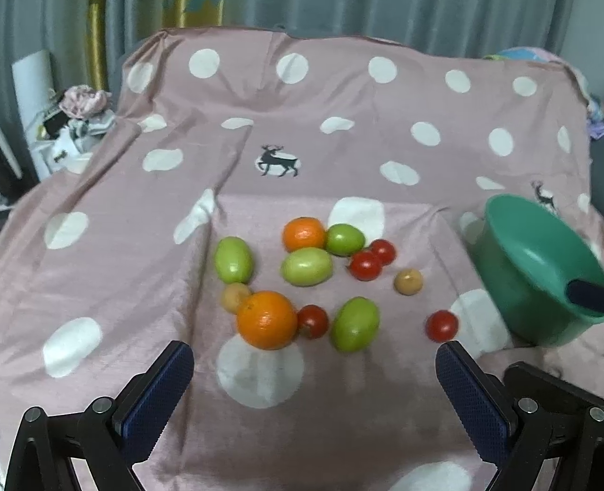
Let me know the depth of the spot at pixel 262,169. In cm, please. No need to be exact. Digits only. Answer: 42
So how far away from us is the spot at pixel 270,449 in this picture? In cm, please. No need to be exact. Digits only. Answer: 16
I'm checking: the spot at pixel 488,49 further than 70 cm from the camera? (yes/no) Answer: yes
